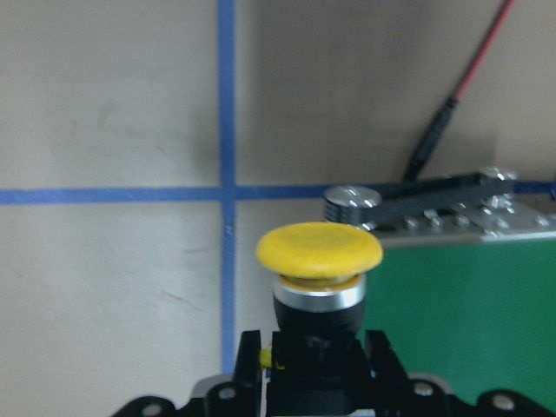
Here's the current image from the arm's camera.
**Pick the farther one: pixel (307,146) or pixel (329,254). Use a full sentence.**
Looking at pixel (307,146) and pixel (329,254), the one further back is pixel (307,146).

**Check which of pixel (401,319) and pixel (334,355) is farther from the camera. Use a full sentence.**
As for pixel (401,319) and pixel (334,355), the farther away is pixel (401,319).

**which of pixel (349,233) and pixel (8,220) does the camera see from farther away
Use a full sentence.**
Ranking pixel (349,233) and pixel (8,220) by depth, the farther comes out as pixel (8,220).

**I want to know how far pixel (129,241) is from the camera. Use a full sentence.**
Pixel (129,241) is at a depth of 10.4 inches.

